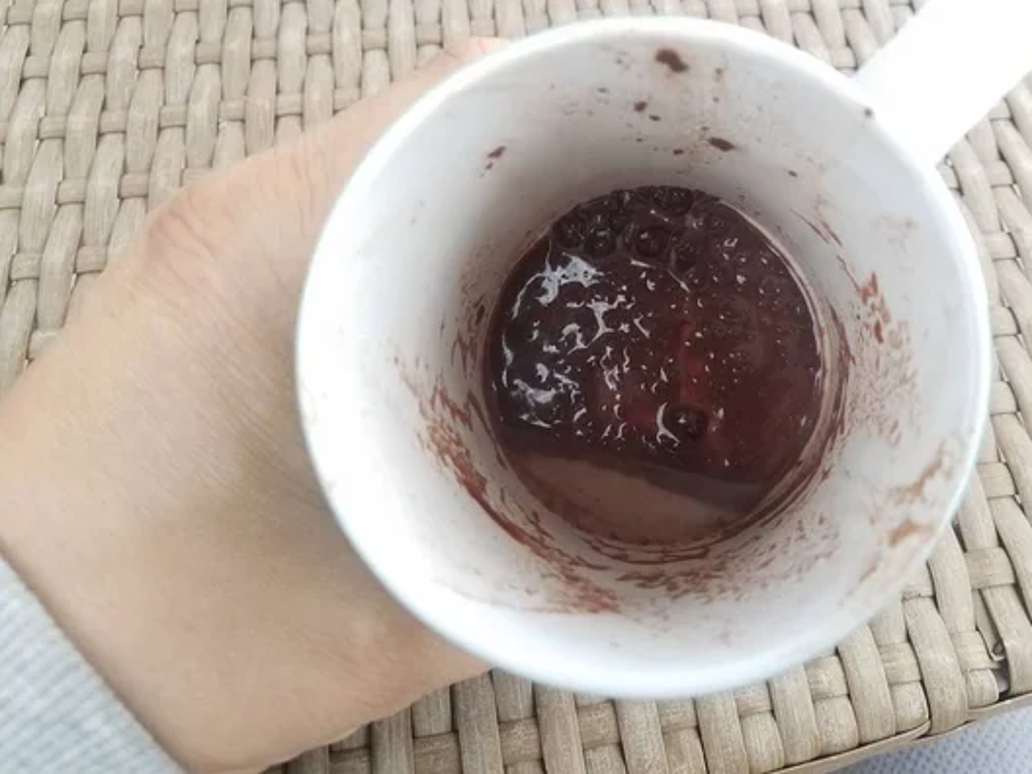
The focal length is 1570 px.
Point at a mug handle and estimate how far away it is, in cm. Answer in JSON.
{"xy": [960, 57], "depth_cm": 20.5}
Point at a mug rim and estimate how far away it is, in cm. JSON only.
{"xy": [548, 655], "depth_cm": 18.8}
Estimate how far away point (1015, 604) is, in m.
0.275
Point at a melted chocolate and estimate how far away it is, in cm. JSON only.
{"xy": [655, 368], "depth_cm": 25.3}
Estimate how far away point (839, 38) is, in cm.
31.4
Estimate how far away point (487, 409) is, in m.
0.253
